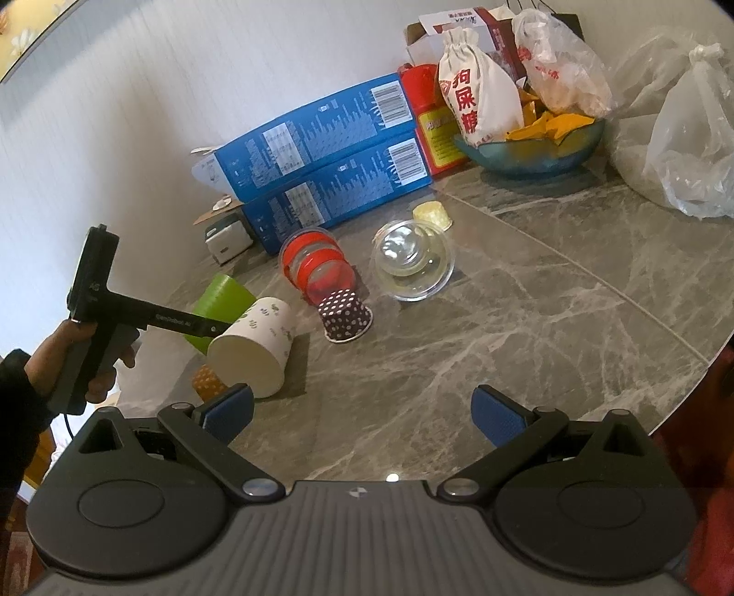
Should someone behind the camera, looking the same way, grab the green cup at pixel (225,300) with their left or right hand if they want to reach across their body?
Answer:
Right
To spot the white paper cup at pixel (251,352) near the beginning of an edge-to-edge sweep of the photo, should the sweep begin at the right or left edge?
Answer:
Left
